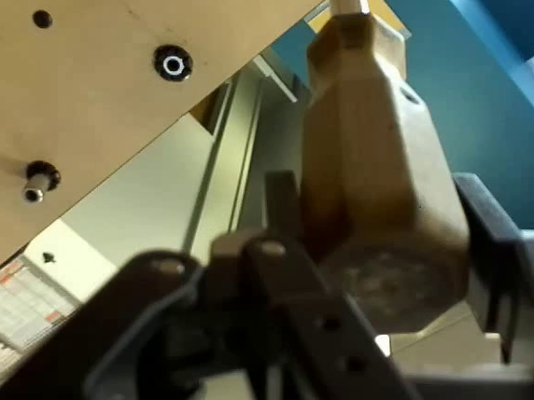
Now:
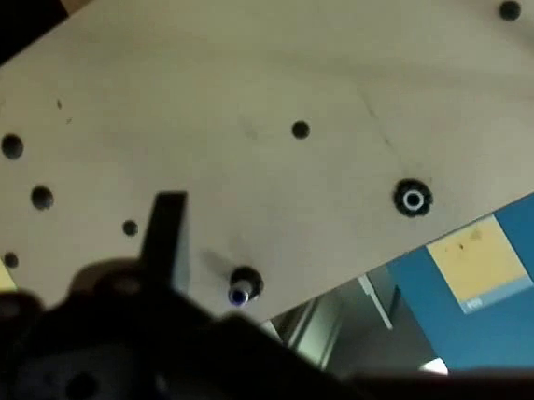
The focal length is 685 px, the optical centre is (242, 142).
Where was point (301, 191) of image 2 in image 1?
[64, 80]
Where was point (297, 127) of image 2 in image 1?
[37, 17]
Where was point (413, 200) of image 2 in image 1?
[173, 65]
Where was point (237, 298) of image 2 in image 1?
[31, 196]
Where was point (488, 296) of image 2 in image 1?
hidden
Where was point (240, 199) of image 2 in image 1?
[8, 100]
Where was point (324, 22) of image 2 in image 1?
out of view
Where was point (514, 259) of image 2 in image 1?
[387, 17]
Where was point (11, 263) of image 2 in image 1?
out of view
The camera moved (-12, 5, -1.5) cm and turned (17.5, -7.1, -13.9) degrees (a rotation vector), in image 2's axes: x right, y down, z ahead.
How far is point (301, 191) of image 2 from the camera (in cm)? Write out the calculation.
In image 1: (64, 80)
Lens distortion: small
Without the rotation = (64, 80) rotated by (-17.5, 7.1, 13.9) degrees = (145, 258)
Disparity in x = 145 − 301 = -156 px
Pixels from centre = 145 − 242 = -97 px
Depth = (focal length × move right − pixels from centre × move ahead) / disparity = (685 × (-12) − (-97) × (-1.5)) / (-156) = (-8220 − 145.5) / (-156) = -8365.5 / (-156) = 53.6 cm
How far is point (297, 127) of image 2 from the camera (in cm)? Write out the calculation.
In image 1: (37, 17)
Lens distortion: small
Without the rotation = (37, 17) rotated by (-17.5, 7.1, 13.9) degrees = (138, 193)
Disparity in x = 138 − 297 = -159 px
Pixels from centre = 138 − 242 = -104 px
Depth = (focal length × move right − pixels from centre × move ahead) / disparity = (685 × (-12) − (-104) × (-1.5)) / (-159) = (-8220 − 156) / (-159) = -8376 / (-159) = 52.7 cm
